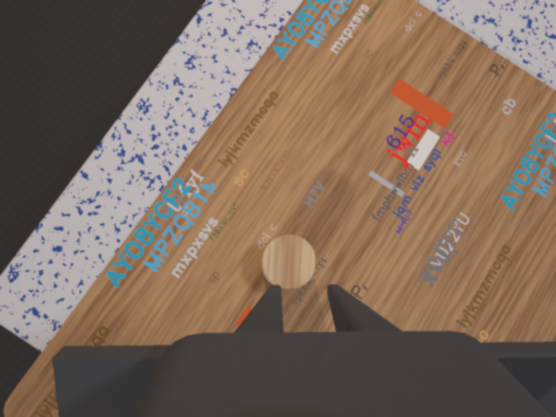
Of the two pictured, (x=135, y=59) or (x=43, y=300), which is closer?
(x=43, y=300)

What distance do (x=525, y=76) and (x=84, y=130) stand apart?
932mm

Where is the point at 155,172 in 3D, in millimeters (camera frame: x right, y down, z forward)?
(-102, -30, 361)

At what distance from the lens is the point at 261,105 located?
0.37m

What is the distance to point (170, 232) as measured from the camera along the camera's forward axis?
352 millimetres

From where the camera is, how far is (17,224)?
3.215ft

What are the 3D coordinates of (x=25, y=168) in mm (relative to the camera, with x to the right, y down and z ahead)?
(-586, -92, 1000)

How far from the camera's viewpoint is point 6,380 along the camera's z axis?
0.93 metres

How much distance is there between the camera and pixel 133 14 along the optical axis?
1075mm

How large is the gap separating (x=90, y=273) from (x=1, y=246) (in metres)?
0.78

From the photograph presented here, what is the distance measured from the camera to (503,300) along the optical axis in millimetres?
359

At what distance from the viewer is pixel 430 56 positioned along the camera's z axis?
38.9 centimetres

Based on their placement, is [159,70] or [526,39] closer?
[159,70]

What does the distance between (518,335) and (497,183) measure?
0.13 metres

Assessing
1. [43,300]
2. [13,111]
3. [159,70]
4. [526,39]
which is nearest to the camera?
[43,300]

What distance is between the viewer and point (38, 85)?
1.03 meters

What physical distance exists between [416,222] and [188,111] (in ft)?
0.71
